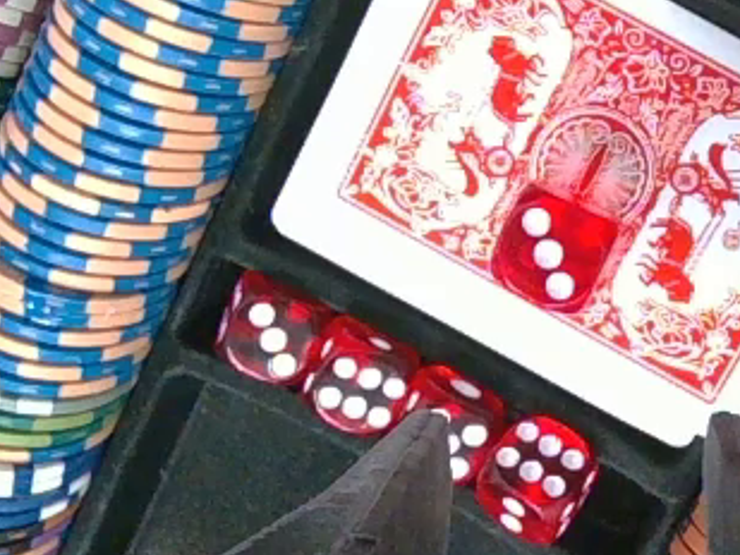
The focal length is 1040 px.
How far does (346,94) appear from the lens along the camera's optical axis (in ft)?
0.620

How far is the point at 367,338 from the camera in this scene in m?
0.200

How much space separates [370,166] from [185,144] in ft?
0.104

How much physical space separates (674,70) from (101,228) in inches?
4.03

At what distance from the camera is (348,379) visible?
197 millimetres

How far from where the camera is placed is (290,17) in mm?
192

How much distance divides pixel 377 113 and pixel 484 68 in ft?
0.069

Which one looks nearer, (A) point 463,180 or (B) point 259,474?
(A) point 463,180

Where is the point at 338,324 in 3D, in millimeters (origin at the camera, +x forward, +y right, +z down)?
(202, -5, 9)

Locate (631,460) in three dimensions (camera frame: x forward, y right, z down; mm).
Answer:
(186, 48, 34)

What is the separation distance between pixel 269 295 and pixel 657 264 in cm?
7.4

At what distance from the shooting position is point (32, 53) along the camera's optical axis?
19.7 cm

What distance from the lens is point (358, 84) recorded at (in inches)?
7.41

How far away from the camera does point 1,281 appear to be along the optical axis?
195mm

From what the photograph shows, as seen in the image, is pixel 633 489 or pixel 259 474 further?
pixel 259 474

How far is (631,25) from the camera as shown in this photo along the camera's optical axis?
0.172 meters

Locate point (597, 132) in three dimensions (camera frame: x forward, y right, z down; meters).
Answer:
(0.175, 0.039, -0.025)

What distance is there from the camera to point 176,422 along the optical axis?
0.742 feet

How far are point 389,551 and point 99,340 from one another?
0.114m

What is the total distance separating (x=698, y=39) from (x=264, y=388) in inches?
4.16
